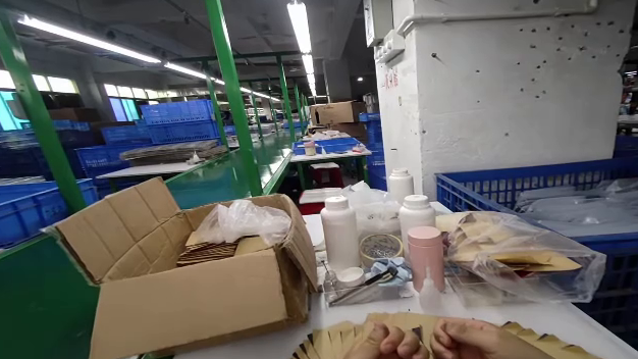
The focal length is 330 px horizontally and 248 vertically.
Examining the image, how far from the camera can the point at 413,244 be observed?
0.533 meters

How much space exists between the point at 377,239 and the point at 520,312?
29.9 cm

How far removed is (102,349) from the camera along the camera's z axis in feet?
1.258

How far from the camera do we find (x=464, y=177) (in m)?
1.144

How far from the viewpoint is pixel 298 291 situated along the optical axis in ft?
1.593

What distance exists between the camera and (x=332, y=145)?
257.2 centimetres

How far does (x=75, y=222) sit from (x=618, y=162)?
1.642m

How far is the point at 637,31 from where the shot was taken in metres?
1.857

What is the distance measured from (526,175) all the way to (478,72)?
0.521m

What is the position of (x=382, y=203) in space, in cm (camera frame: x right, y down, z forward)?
(14.1, 7.0, 70.6)

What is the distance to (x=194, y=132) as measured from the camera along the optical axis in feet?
10.231

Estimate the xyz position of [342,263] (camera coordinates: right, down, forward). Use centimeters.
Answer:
(4.7, 22.0, 64.6)

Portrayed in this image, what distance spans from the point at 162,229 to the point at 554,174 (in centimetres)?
128.3

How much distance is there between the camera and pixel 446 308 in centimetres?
51.0

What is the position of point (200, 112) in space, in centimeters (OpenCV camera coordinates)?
(-104.5, -78.5, 299.6)

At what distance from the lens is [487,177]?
3.736 feet

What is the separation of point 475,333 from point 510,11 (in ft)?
3.929

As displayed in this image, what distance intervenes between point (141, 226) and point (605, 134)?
1496 mm
